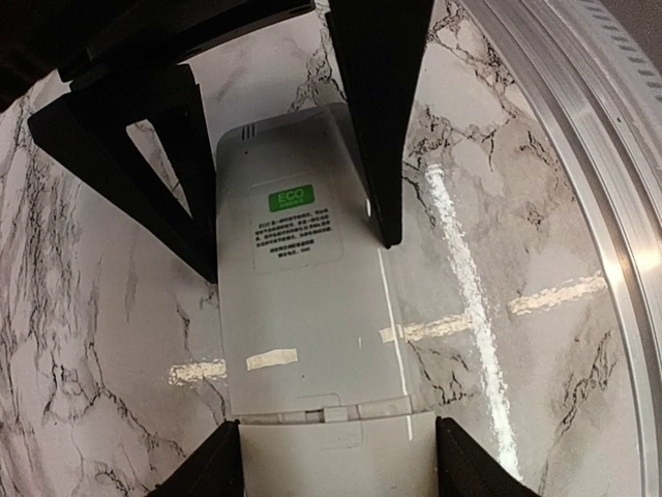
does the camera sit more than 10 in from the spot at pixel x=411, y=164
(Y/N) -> N
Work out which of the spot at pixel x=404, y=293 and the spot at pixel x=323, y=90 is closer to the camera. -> the spot at pixel x=404, y=293
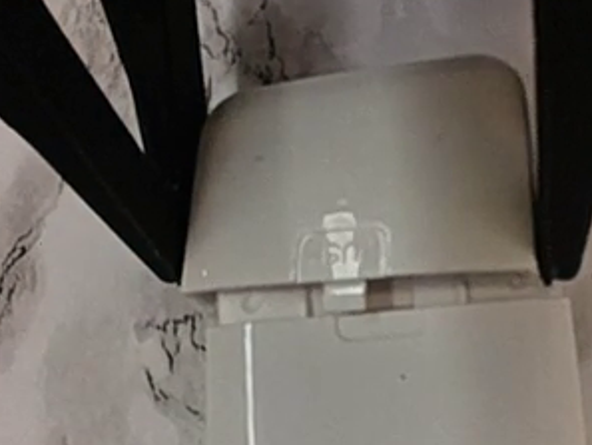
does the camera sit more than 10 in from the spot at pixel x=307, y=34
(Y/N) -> N
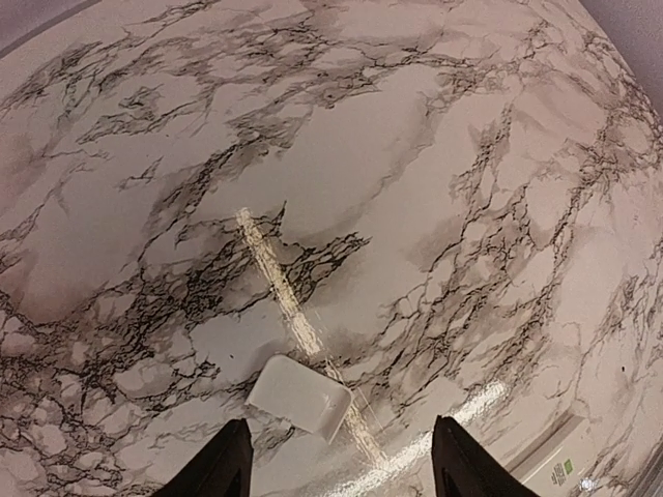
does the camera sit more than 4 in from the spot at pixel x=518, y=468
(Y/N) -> Y
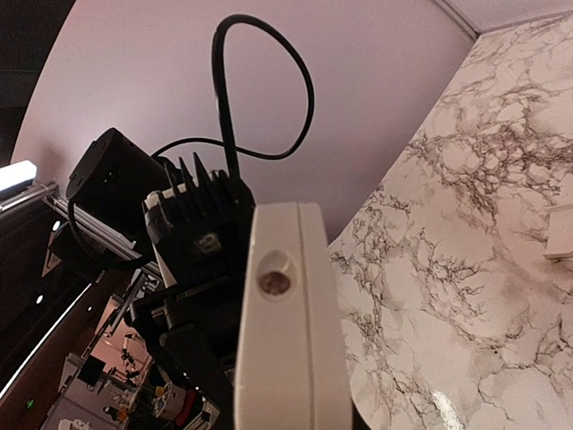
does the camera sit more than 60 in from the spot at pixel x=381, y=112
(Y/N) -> N
